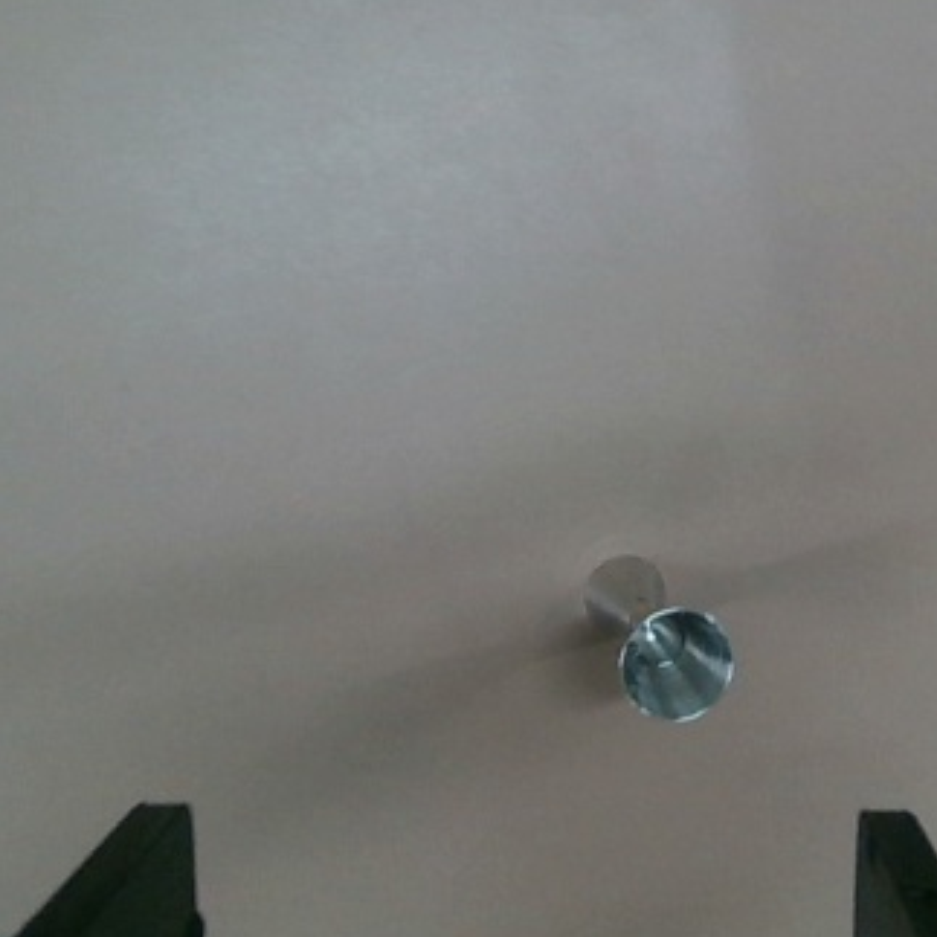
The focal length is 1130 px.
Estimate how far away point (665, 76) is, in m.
0.548
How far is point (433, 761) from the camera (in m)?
0.562
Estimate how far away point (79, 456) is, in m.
0.518
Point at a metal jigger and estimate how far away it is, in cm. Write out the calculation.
Location: (680, 654)
Endpoints: (621, 655), (704, 613)
Apparent size = √((704 − 621)² + (655 − 613)²) = 93 px
Physical size ≈ 3.8 cm
Depth = focal length × physical size ÷ apparent size = 1130 × 3.8 ÷ 93 = 46.2 cm
